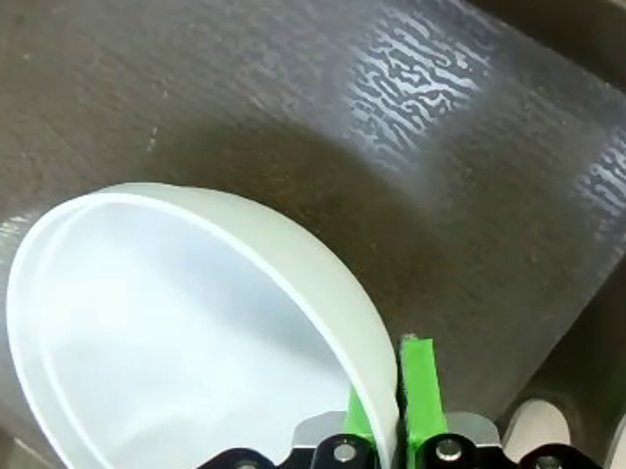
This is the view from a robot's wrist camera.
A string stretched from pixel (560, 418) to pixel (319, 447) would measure 0.10 m.
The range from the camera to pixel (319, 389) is 0.17 m.
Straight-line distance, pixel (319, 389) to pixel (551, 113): 0.09 m.
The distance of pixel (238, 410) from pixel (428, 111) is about 0.10 m.
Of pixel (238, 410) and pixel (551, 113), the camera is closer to pixel (551, 113).
